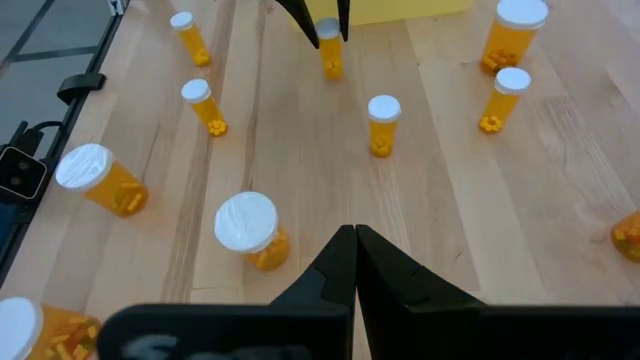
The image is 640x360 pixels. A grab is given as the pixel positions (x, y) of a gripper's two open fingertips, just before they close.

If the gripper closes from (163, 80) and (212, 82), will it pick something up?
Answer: No

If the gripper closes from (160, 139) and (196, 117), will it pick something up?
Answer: No

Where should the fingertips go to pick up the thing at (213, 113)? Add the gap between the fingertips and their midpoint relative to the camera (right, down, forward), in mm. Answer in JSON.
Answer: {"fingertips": [[187, 121], [228, 99]], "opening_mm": 47, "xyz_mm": [-118, -72, 332]}

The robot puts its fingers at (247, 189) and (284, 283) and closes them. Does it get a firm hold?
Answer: Yes

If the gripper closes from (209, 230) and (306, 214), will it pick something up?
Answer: Yes

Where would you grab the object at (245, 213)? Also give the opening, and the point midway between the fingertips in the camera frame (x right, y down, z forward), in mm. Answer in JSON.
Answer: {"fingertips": [[223, 264], [290, 209]], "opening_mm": 66, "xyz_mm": [-50, 43, 252]}

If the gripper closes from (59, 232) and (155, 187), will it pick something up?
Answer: No

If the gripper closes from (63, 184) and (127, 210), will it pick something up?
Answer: Yes

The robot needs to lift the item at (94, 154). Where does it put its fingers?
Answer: [[77, 210], [132, 156]]

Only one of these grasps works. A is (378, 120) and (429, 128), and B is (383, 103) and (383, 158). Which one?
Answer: B

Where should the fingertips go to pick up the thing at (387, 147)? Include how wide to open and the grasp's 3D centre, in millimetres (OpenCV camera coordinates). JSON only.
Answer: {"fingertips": [[357, 128], [409, 130]], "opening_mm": 47, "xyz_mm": [55, -46, 293]}

